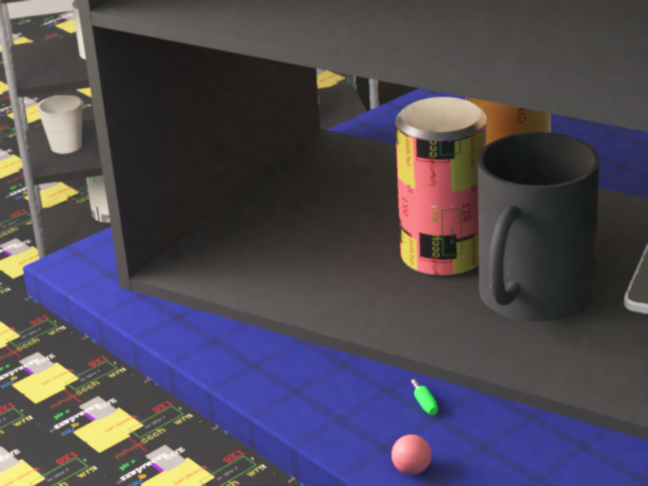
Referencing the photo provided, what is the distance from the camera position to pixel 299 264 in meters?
1.185

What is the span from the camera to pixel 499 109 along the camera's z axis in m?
1.174

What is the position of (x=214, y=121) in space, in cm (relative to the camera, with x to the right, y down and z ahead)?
(-8.8, -9.7, 123.5)

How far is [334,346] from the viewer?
1.099 meters

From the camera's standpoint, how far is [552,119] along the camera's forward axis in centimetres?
139.7

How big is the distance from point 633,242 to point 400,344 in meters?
0.222

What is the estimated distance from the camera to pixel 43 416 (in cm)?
217.4

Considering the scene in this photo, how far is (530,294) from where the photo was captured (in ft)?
3.566

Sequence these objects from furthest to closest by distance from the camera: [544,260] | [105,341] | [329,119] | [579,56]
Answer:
1. [329,119]
2. [105,341]
3. [544,260]
4. [579,56]

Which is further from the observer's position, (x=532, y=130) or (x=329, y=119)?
(x=329, y=119)

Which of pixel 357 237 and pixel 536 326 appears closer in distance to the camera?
pixel 536 326

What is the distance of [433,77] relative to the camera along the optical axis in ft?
3.098

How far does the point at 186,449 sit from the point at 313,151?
0.845m

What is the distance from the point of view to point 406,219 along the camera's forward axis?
114.5cm

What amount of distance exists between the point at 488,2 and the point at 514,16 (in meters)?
0.032

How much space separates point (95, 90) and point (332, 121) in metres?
1.466

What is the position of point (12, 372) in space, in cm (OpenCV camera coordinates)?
(-46.1, 19.1, 227.4)

